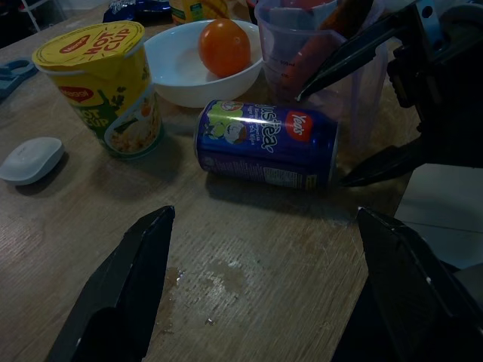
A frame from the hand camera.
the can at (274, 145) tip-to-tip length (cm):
12
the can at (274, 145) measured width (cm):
6
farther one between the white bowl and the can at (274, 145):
white bowl
